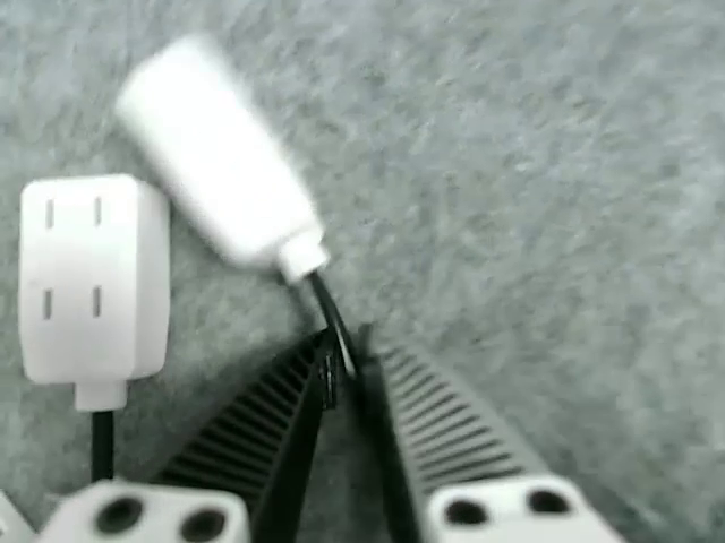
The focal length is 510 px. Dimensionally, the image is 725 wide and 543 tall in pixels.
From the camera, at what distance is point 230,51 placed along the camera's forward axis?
13.4 cm

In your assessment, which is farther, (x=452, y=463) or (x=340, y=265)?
(x=340, y=265)

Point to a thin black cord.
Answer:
[322,295]

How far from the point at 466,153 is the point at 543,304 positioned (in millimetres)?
39

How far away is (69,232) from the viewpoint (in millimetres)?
118

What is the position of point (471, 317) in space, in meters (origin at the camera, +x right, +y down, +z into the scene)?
(0.025, 0.010, 0.116)

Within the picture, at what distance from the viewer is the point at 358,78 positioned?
126 mm

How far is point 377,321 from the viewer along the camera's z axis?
0.121 m

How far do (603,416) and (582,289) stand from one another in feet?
0.089

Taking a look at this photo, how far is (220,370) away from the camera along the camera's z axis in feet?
0.429

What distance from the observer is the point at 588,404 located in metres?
0.108

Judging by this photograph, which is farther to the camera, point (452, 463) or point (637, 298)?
point (637, 298)

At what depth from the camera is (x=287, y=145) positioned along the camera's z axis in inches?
5.09

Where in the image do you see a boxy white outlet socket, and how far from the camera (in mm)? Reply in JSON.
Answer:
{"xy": [93, 276], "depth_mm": 117}

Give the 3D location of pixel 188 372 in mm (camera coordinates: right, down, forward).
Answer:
(-45, 26, 133)

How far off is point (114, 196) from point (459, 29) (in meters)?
0.088

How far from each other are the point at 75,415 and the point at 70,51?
0.332 ft

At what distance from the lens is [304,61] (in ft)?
0.423
